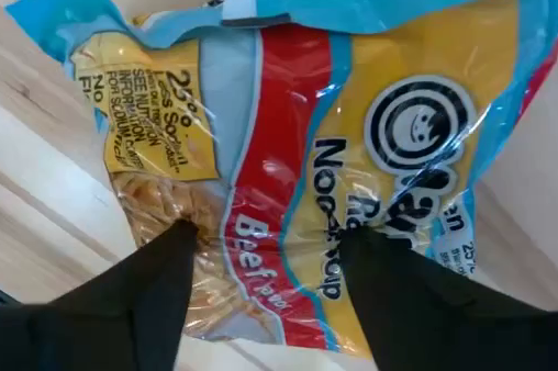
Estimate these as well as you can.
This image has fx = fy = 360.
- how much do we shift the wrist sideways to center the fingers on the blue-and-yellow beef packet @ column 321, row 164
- Right 0.010 meters.
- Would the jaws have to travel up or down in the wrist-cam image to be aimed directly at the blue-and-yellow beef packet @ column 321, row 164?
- Up.
